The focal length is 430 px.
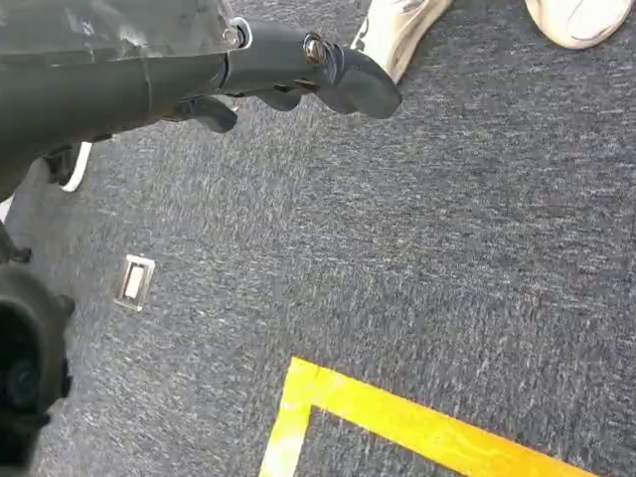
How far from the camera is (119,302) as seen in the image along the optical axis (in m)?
1.089

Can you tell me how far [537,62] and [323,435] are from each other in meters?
0.673

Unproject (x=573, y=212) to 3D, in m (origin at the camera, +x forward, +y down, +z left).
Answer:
(0.601, -0.035, -0.342)

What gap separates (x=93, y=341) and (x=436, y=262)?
0.921 meters

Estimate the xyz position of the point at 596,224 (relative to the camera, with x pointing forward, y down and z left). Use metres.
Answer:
(0.584, -0.019, -0.362)

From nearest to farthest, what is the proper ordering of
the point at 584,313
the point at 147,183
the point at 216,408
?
1. the point at 584,313
2. the point at 216,408
3. the point at 147,183

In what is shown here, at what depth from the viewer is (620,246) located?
56.5cm

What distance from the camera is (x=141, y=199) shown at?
1143mm

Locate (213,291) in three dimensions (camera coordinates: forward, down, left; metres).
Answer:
(0.917, 0.115, 0.227)

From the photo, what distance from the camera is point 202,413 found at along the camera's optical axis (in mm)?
847

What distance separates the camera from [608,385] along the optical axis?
1.755 feet

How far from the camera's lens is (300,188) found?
2.823ft

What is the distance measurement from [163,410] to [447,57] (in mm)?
894

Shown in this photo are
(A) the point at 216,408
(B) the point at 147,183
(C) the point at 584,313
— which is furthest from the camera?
(B) the point at 147,183

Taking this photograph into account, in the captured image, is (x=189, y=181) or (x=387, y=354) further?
(x=189, y=181)

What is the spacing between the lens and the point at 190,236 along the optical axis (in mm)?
1002

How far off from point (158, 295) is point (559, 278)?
822 millimetres

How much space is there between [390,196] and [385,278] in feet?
0.470

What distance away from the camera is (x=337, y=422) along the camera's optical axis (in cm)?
69.4

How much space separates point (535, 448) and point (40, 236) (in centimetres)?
153.0

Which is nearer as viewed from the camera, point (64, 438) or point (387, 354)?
point (387, 354)

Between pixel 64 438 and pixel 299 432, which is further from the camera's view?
pixel 64 438

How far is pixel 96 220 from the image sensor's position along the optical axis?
4.083ft
